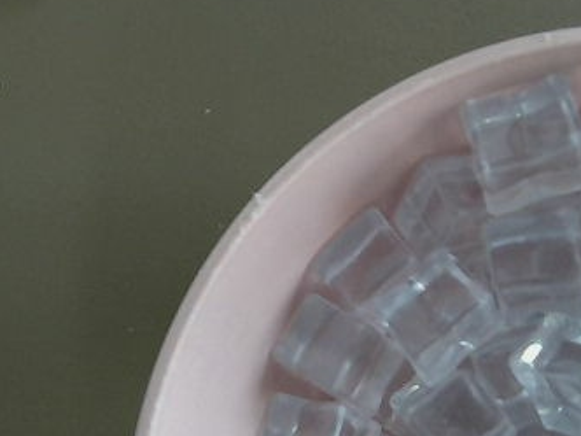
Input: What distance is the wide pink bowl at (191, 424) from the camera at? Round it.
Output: 17 cm
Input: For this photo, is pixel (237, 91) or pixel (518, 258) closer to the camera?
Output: pixel (518, 258)
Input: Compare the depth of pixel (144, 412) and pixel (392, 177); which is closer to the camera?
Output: pixel (144, 412)
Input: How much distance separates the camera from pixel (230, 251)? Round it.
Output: 16 cm
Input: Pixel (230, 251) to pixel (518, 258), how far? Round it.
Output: 7 cm
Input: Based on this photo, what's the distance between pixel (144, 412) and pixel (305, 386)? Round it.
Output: 6 cm
